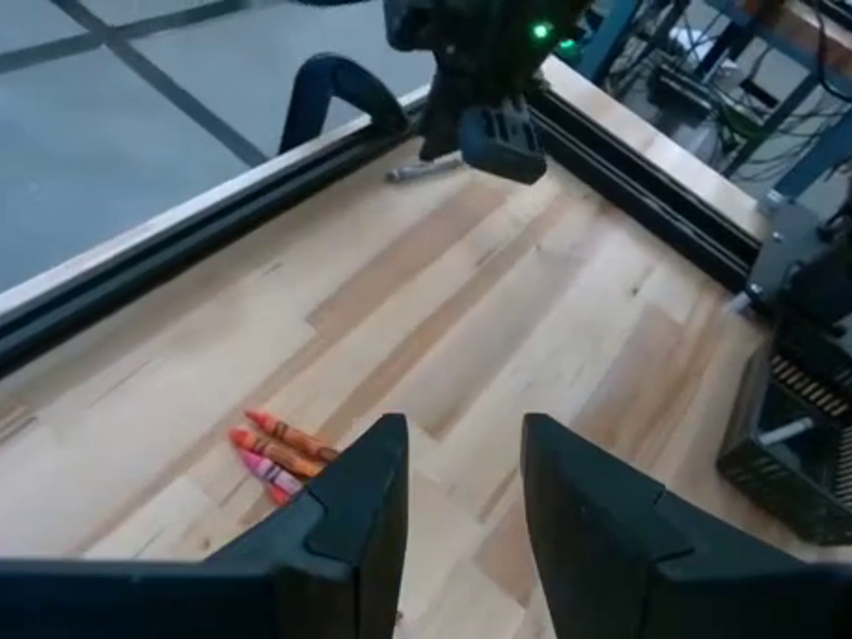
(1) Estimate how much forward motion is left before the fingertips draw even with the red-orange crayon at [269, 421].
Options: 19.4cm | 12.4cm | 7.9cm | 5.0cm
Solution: 19.4cm
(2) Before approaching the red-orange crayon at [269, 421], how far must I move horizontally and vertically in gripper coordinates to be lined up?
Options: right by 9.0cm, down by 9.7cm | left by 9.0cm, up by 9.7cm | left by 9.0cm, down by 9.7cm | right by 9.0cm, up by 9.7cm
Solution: left by 9.0cm, down by 9.7cm
